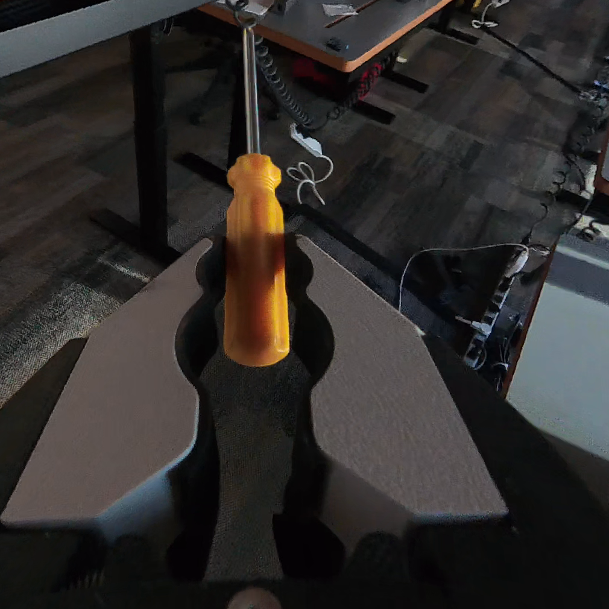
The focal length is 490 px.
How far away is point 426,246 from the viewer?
6.526 ft

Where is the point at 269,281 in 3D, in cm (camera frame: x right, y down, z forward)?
(-1.1, -0.7, 13.7)

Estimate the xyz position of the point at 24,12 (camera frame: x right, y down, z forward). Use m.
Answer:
(-0.339, -0.352, 0.539)

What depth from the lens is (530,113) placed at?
2.93 metres

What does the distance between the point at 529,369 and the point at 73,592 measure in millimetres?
848

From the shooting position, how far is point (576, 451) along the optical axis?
732 millimetres

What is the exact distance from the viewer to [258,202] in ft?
0.47

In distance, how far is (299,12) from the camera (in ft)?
4.93

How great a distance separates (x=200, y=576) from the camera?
107.9cm

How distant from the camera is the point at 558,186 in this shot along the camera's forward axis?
2.47 meters

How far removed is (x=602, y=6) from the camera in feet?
15.24

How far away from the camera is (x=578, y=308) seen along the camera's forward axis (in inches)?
36.47

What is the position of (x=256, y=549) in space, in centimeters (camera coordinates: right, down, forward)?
(-12.2, 57.0, 116.3)
